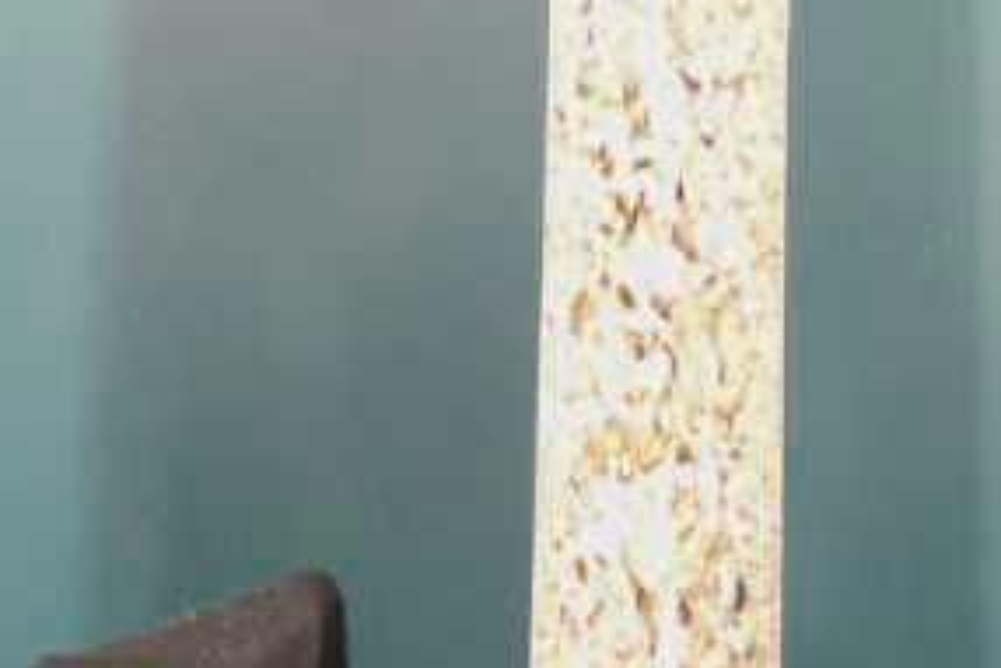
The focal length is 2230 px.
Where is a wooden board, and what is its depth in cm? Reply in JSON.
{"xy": [663, 421], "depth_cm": 13.8}
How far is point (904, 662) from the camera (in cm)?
18.7
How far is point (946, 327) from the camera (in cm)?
19.2
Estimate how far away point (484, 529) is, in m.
0.187
